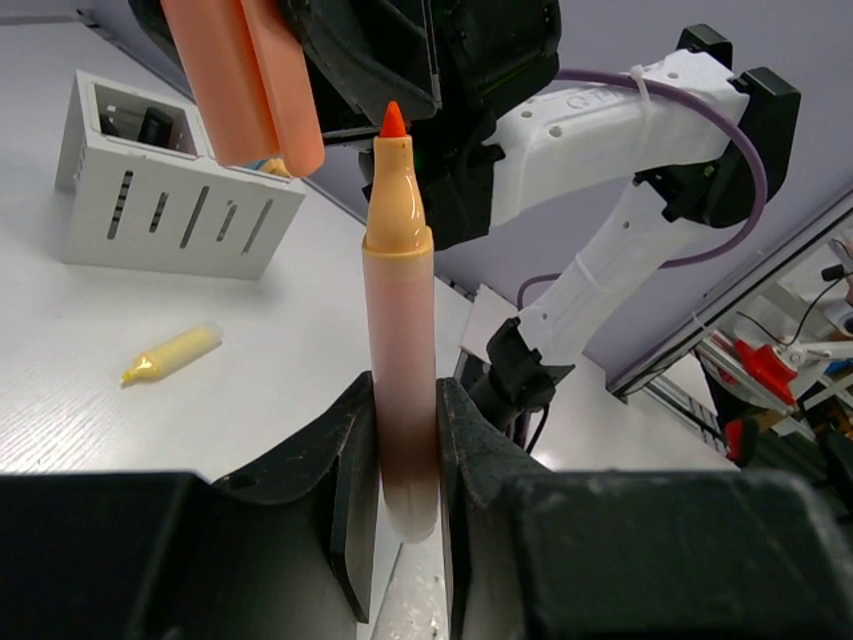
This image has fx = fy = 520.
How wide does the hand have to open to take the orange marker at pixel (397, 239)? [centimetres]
Approximately 1.4cm.
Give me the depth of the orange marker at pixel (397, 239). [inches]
The camera is 4.0in from the orange marker at pixel (397, 239).
